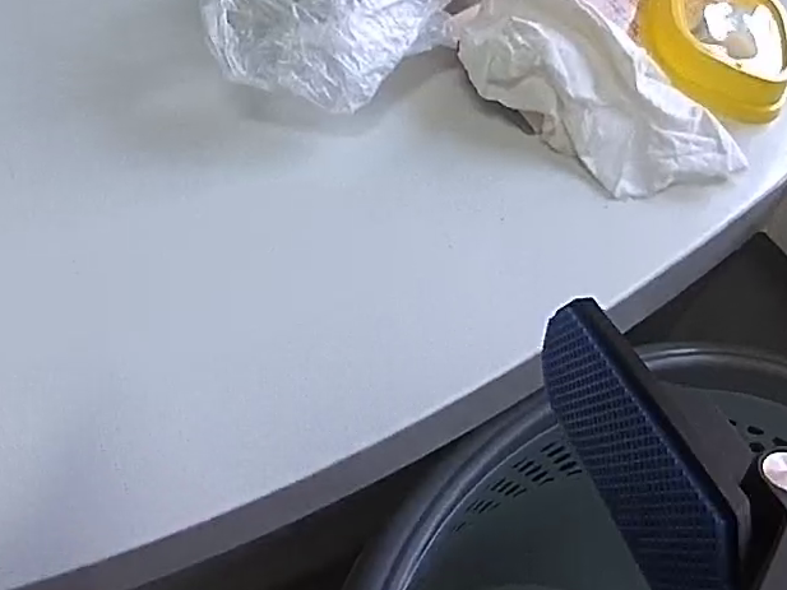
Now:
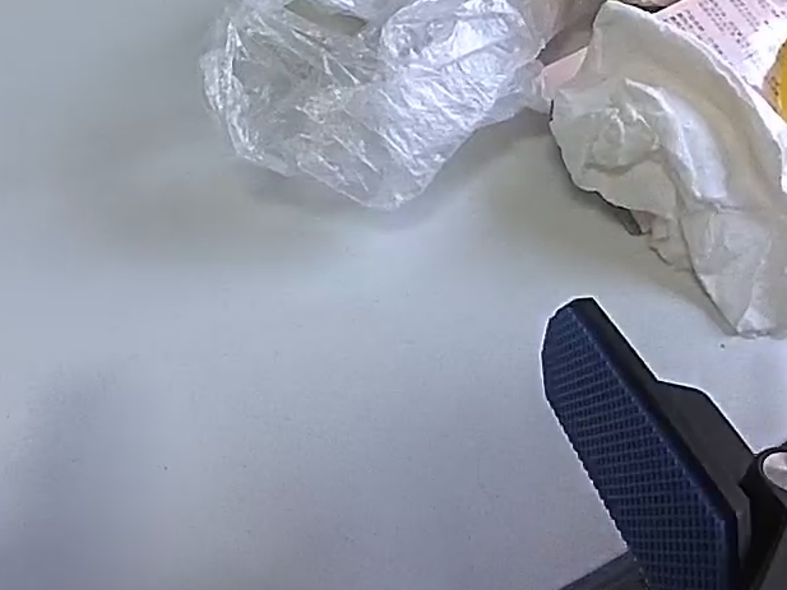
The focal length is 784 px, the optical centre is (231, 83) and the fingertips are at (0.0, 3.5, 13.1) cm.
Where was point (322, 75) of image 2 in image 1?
[291, 19]
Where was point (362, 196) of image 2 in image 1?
[327, 104]
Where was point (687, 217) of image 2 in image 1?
[566, 113]
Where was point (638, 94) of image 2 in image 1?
[522, 27]
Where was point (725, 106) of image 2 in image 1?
[588, 33]
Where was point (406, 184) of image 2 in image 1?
[357, 94]
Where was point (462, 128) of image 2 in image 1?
[394, 54]
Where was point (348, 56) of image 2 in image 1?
[310, 4]
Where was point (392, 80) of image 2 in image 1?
[342, 20]
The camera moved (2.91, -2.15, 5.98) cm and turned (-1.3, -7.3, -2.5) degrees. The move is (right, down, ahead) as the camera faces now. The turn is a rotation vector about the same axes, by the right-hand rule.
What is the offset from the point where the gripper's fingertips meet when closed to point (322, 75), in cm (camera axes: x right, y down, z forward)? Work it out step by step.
Match in image 1: (291, 19)
Lens distortion: small
Corrected for the turn = (291, 19) rotated by (1.3, 7.3, 2.5) degrees = (396, 5)
Shift in x = 396 − 322 = 74 px
Pixels from centre = 396 − 231 = 165 px
Depth = (focal length × move right − pixels from centre × move ahead) ÷ shift = (784 × 2.91 − 165 × 5.98) ÷ 74 = (2281.44 − 986.7) ÷ 74 = 1294.74 ÷ 74 = 17.5 cm
Right of the camera = (x − centre x) × depth ÷ focal length = (322 − 231) × 17.5 ÷ 784 = 2.0 cm
Down from the camera = (y − centre y) × depth ÷ focal length = (75 − 83) × 17.5 ÷ 784 = -0.2 cm
From the fingertips = (right, down, depth) − fingertips = (2.0, -0.2, 17.5) − (0.0, 3.5, 13.1) = (2.0, -3.7, 4.4) cm
Would closing now pinch that exact spot? no
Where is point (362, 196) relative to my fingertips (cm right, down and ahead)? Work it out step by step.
Match in image 1: (327, 104)
Lens distortion: small
Corrected for the turn = (327, 104) rotated by (1.3, 7.3, 2.5) degrees = (430, 93)
Shift in y = 93 − 196 = -103 px
Pixels from centre = 93 − 83 = 10 px
Depth = (focal length × move down − pixels from centre × move ahead) ÷ shift = (784 × (-2.15) − 10 × 5.98) ÷ (-103) = (-1685.6 − 59.8) ÷ (-103) = -1745.4 ÷ (-103) = 16.9 cm
Right of the camera = (x − centre x) × depth ÷ focal length = (362 − 231) × 16.9 ÷ 784 = 2.8 cm
Down from the camera = (y − centre y) × depth ÷ focal length = (196 − 83) × 16.9 ÷ 784 = 2.4 cm
From the fingertips = (right, down, depth) − fingertips = (2.8, 2.4, 16.9) − (0.0, 3.5, 13.1) = (2.8, -1.1, 3.8) cm
Would closing now pinch that exact spot? no
